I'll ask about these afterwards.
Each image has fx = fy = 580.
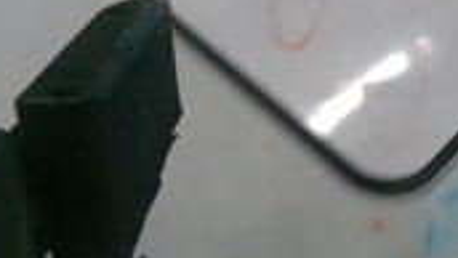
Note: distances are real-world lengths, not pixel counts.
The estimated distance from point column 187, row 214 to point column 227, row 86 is 2 inches.
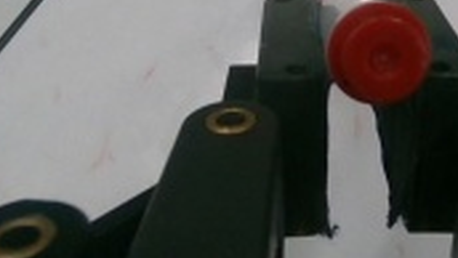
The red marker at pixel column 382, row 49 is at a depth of 3 inches.
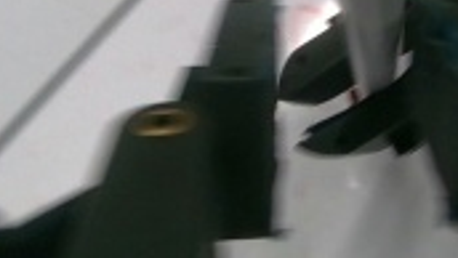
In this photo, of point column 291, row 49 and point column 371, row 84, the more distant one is point column 291, row 49.
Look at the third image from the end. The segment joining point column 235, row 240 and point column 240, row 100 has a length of 2 inches.
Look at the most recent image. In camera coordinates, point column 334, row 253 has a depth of 7 inches.
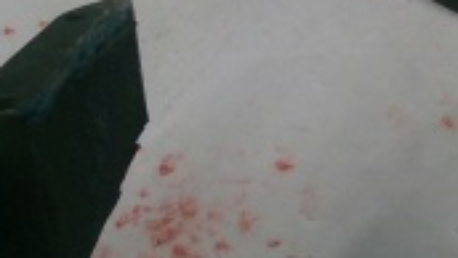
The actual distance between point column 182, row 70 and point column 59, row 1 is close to 2 inches.
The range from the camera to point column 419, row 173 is 6 inches.
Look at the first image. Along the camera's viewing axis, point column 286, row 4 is 8 inches out.
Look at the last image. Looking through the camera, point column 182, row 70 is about 7 inches away.
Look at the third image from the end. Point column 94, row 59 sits 7 inches from the camera.
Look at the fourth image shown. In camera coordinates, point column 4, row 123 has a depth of 3 inches.
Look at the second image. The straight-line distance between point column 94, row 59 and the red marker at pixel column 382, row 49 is 5 inches.
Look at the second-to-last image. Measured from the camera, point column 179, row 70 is 9 inches away.
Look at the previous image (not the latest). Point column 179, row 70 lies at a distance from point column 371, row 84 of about 4 inches.
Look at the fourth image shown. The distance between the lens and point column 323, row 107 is 6 inches.
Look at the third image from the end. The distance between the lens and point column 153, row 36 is 7 inches.
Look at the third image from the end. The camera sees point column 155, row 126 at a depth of 6 inches.
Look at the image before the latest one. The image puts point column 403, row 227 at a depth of 7 inches.
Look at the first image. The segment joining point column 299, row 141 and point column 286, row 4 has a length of 2 inches.
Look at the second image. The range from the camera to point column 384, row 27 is 3 inches.
